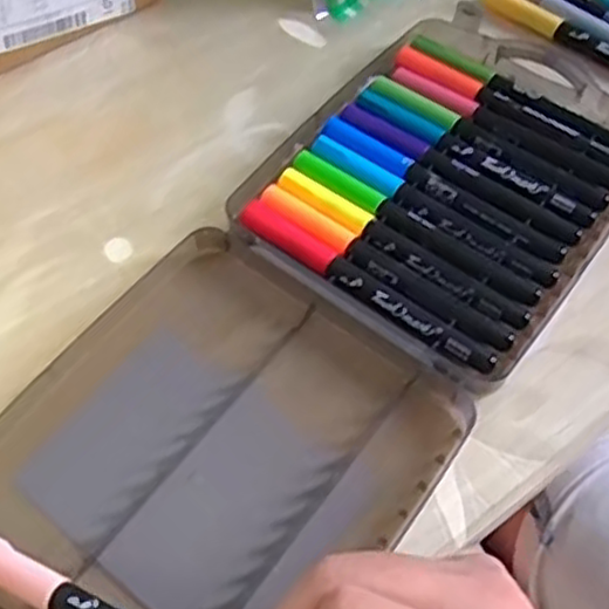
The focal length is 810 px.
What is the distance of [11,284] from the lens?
1.231 feet

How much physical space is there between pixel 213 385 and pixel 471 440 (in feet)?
0.358

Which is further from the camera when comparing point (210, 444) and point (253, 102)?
point (253, 102)

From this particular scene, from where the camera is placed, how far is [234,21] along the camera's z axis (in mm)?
471

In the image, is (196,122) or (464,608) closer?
(464,608)

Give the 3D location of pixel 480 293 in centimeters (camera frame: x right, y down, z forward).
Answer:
(7.7, -0.5, 35.6)

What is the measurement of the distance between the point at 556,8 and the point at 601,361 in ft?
0.741

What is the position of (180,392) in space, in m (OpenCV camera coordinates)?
(-0.052, 0.037, 0.346)

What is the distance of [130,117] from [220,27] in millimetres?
85

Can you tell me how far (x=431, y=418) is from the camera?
0.342 metres

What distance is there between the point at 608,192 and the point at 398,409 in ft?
0.494

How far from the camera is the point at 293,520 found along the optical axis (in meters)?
0.319

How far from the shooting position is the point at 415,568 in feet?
0.823

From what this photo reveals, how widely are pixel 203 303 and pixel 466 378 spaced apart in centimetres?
12.0

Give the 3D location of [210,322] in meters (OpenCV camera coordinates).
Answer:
(-0.042, 0.008, 0.363)

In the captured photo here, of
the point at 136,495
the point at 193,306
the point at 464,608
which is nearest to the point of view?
the point at 464,608

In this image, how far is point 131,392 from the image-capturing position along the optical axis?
13.53 inches

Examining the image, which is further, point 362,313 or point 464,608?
point 362,313

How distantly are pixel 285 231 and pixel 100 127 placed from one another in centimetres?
12.9

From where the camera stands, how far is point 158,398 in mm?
344

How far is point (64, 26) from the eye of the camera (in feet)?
1.465

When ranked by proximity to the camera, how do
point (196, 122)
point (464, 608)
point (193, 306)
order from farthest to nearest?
1. point (196, 122)
2. point (193, 306)
3. point (464, 608)

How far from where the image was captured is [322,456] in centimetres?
33.3
